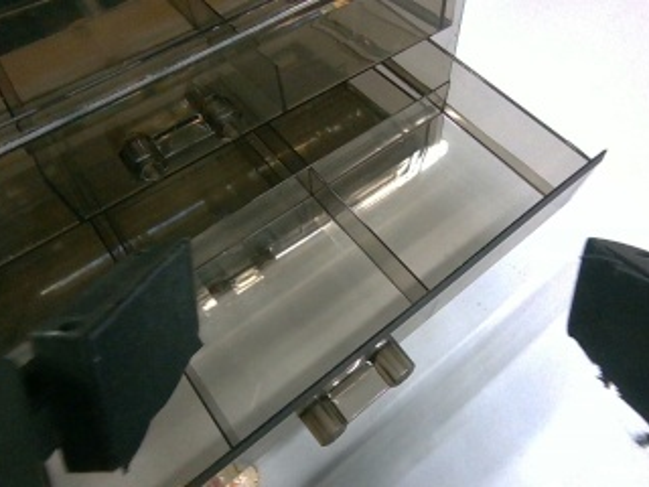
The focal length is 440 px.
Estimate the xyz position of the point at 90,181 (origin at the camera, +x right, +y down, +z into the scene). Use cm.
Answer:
(-6.5, -1.7, 12.4)

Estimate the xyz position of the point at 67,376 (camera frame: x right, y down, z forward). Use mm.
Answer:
(-36, 19, 63)

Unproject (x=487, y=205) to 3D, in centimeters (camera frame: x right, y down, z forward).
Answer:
(8.0, -1.8, 21.1)

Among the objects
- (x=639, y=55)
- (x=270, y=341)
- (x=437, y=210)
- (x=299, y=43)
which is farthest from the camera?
(x=639, y=55)

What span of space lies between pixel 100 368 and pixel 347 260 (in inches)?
5.65

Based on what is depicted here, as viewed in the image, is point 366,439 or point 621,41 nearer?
point 366,439

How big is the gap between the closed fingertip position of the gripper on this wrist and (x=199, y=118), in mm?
68

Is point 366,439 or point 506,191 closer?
point 366,439

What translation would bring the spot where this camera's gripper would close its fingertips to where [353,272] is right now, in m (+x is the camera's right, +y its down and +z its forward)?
(-0.001, 0.006, 0.084)

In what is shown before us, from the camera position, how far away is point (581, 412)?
0.158 meters

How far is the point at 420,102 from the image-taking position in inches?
7.36

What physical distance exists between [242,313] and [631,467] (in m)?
0.156

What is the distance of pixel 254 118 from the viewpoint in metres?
0.142

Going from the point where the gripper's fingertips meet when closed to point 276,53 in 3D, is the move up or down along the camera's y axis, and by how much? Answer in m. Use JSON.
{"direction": "up", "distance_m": 0.064}

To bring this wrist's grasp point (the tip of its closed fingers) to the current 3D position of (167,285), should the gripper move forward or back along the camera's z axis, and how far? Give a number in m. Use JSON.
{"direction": "back", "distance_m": 0.031}

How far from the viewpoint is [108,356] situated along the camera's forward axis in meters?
0.066

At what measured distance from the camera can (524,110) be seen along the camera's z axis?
15.7 centimetres

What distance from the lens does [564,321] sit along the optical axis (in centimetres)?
17.7

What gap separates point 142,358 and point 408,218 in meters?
0.156

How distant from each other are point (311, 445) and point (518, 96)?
0.716ft

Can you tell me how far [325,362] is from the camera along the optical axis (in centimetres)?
17.7

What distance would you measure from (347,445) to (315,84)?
128mm

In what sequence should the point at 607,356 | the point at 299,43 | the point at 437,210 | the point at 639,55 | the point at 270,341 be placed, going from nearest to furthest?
1. the point at 607,356
2. the point at 299,43
3. the point at 270,341
4. the point at 437,210
5. the point at 639,55

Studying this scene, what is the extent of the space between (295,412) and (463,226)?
12.9 centimetres

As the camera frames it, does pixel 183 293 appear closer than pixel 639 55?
Yes

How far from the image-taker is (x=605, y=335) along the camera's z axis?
80 mm

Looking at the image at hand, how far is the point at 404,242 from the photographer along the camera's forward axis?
0.668 ft
